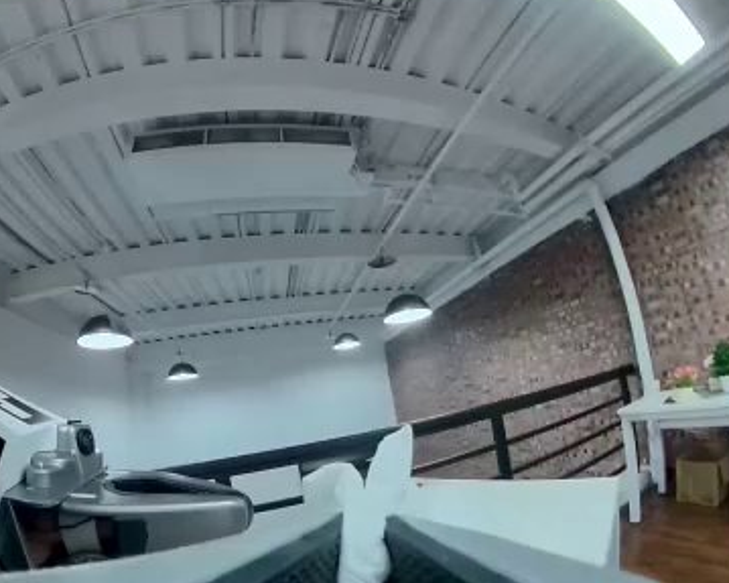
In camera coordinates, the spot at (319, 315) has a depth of 537 cm.
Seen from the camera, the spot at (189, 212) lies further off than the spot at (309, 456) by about 95 cm.
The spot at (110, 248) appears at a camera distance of 268 cm.
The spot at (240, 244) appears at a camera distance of 307 cm.
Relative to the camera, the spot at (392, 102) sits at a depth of 173 cm.
